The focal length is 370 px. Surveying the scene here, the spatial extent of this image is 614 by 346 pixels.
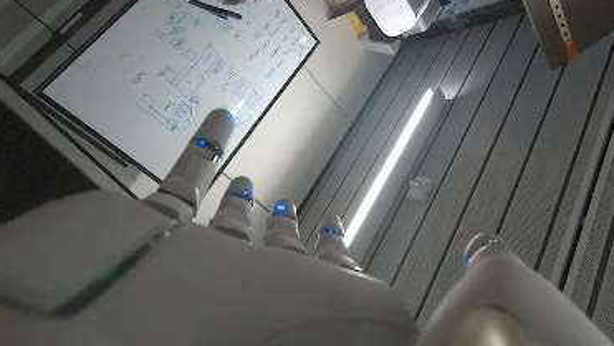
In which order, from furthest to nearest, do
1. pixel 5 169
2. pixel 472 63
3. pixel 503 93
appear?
pixel 472 63 → pixel 503 93 → pixel 5 169

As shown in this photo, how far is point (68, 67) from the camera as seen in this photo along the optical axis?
1.722 m

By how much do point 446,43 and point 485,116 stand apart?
93.6 cm

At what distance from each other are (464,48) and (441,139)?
0.773m

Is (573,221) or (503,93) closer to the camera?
(573,221)

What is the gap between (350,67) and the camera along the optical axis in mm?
2798

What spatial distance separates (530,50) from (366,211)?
127.5 centimetres

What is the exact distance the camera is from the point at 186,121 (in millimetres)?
1985

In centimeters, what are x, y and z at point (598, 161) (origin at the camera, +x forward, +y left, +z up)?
(124.0, -111.3, 4.0)

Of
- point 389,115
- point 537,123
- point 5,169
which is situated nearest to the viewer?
point 5,169

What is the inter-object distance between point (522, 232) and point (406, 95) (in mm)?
1425

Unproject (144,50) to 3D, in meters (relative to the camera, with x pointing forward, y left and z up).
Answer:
(1.851, 0.737, 0.532)

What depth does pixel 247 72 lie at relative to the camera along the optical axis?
212.0cm

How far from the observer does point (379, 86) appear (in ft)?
9.530

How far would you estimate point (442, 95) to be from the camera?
2.258 m

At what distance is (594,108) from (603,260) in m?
0.668

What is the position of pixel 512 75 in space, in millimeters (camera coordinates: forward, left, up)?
(1906, -1164, 513)

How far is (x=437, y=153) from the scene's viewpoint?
6.546 ft

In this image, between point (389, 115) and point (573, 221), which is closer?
point (573, 221)

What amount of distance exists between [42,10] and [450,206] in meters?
2.030

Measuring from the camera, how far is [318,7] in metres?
2.553

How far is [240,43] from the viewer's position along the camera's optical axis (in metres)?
2.083

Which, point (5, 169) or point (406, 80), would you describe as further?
point (406, 80)
